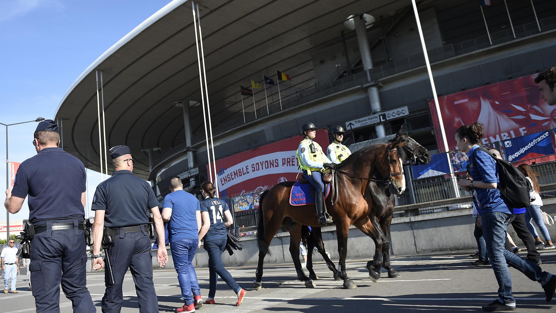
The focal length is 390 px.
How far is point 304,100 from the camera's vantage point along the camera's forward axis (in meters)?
32.5

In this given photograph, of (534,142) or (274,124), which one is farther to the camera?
(274,124)

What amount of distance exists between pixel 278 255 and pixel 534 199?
9098 mm

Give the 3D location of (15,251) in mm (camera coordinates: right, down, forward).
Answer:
(-10433, 3775, 15695)

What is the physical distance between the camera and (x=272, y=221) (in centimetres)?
823

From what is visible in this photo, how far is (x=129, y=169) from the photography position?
190 inches

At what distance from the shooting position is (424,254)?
1125 cm

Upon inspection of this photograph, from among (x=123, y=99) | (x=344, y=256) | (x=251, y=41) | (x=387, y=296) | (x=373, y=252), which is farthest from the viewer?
(x=123, y=99)

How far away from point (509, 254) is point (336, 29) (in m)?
30.0

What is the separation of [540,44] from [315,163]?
24.7 meters

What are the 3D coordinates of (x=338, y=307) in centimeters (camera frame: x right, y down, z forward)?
(77, 194, 508)

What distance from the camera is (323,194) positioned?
23.9ft

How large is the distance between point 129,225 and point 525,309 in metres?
4.23

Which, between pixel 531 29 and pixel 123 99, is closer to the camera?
pixel 531 29

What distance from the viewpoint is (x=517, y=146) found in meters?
13.3

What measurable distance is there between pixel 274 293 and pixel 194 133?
47.6m

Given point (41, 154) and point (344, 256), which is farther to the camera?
point (344, 256)

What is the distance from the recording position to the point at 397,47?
31719 millimetres

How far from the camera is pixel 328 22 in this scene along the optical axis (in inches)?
1202

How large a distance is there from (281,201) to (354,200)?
168 centimetres

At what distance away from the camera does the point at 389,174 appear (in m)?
7.19

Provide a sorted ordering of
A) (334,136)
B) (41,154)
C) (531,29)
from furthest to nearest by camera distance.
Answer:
(531,29)
(334,136)
(41,154)

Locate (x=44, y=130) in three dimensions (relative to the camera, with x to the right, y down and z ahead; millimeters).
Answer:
(-2437, -275, 4117)
